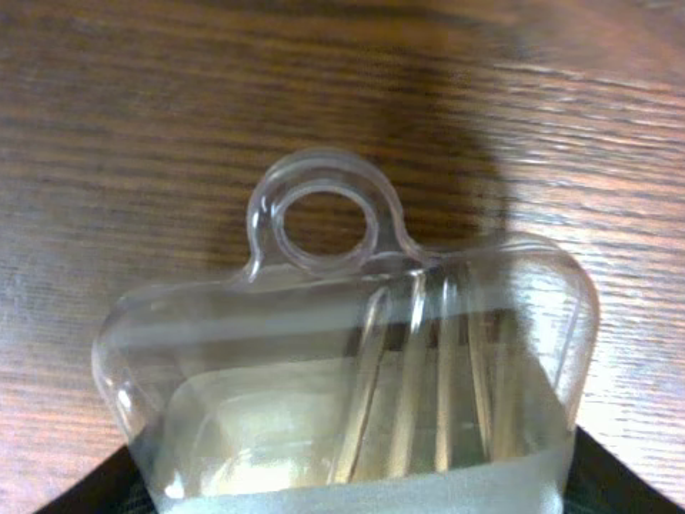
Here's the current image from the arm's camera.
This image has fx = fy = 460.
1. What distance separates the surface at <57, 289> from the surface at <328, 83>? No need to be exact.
around 0.06 m
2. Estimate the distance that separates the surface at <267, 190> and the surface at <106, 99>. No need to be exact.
around 0.03 m
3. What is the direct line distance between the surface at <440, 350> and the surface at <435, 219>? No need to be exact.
around 0.02 m
